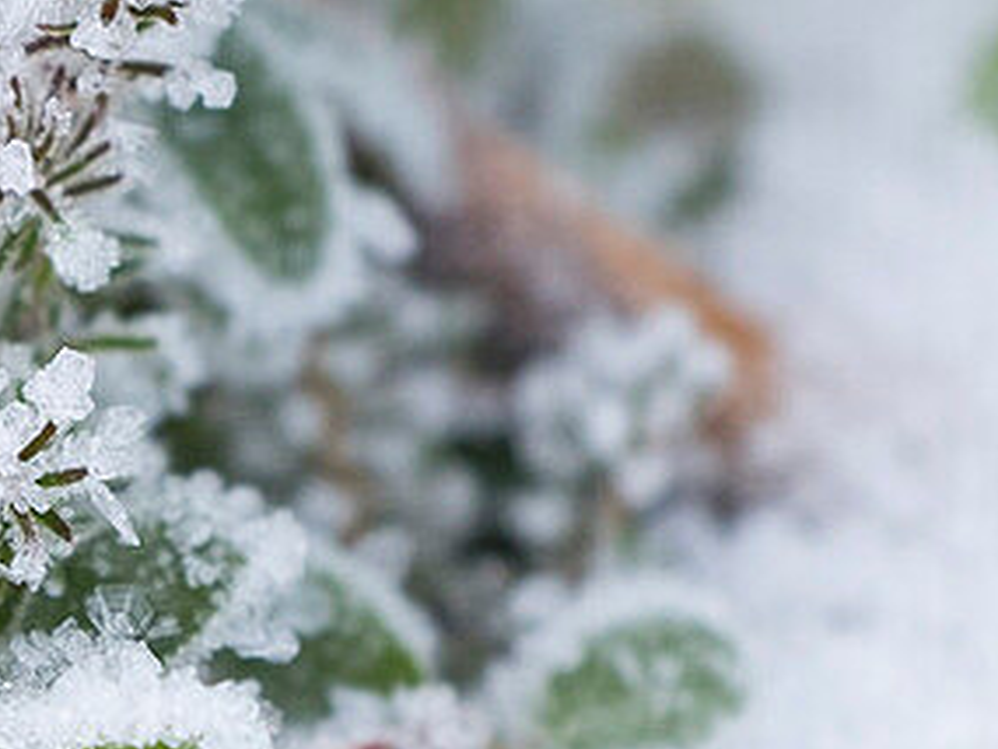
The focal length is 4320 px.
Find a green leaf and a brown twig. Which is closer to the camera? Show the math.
Green leaf: pixel (260, 166), depth ≈ 27.3 cm
Brown twig: pixel (583, 260), depth ≈ 31.3 cm
Comparison: 27.3 < 31.3
Closer to the camera: green leaf
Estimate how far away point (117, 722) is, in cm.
22.7
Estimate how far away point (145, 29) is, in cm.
23.5
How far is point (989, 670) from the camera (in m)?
0.274
